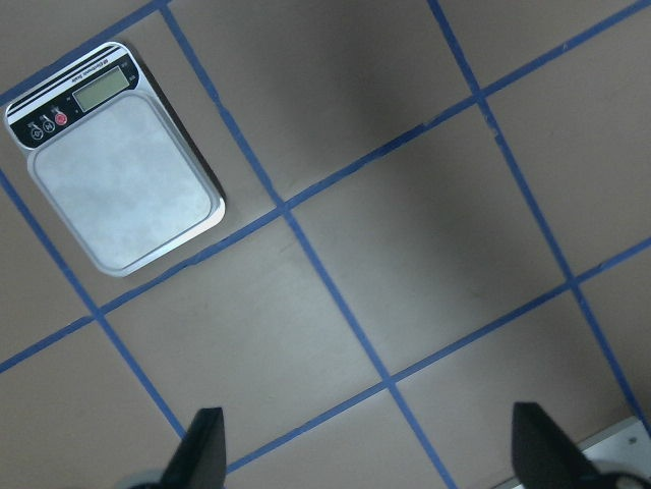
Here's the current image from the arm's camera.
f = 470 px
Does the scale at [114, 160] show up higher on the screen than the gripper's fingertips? Yes.
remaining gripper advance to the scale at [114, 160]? 12 in.
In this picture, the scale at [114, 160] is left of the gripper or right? Left.
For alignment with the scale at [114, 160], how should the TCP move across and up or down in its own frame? Left 9 in / up 4 in.
